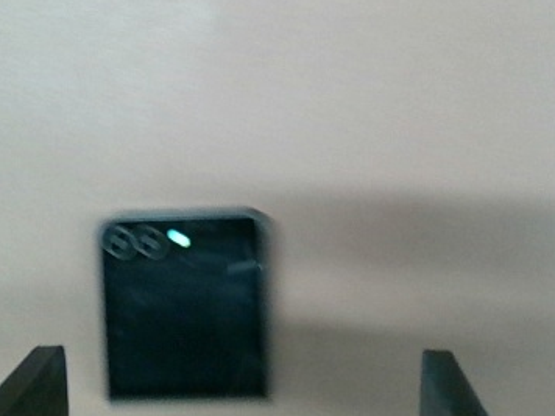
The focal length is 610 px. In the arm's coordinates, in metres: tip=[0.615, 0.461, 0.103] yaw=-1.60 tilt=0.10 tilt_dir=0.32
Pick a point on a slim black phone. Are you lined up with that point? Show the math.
Slim black phone: at (183, 274)
Where the gripper would land: (270, 274)
Gap right in the image: about -0.038 m
Gap up in the image: about 0.001 m
Image right, in the arm's axes = (cos(yaw), sin(yaw)) = (cos(-1.60), sin(-1.60)) = (-0.029, -1.000)
Image up, in the arm's axes = (-sin(yaw), cos(yaw)) = (1.000, -0.029)
Move = gap right * image right + gap up * image up = -0.038 * (-0.029, -1.000) + 0.001 * (1.000, -0.029) = (0.002, 0.038) m
New position = tip + move = (0.615, 0.461) + (0.002, 0.038) = (0.617, 0.499) m
Distance to move = sqrt(0.002^2 + 0.038^2) = 0.038 m
Lined up (within 0.02 m)? 0.038 >= 0.02, so no
